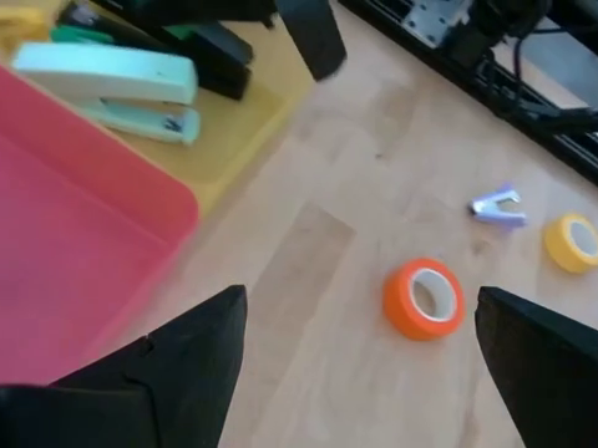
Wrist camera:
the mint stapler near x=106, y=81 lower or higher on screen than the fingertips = higher
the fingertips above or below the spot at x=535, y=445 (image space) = above
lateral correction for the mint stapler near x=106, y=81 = left
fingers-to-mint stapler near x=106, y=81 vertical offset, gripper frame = up 5.7 cm
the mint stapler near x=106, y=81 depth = 26.5 cm
